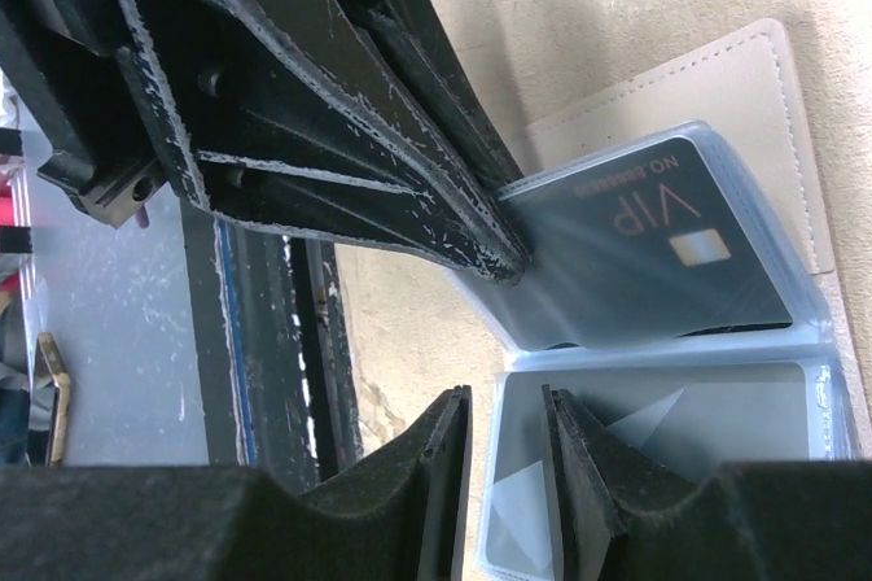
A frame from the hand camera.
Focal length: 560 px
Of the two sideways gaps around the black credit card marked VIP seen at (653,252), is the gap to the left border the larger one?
Yes
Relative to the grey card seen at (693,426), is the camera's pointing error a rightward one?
No
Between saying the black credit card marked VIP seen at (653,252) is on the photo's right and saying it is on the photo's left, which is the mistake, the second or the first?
The second
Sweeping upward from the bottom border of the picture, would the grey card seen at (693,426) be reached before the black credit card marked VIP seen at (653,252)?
Yes
